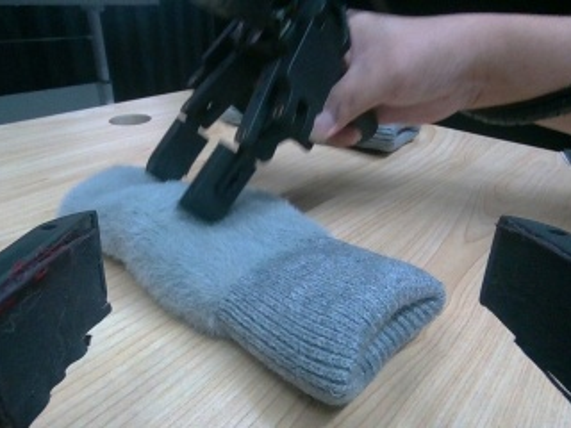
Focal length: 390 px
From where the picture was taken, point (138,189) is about 21.0 cm away.
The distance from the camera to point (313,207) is 28.1 cm.
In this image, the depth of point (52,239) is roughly 6.9 cm.
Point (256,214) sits 20.5 cm from the camera.
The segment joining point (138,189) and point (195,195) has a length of 4.6 cm.
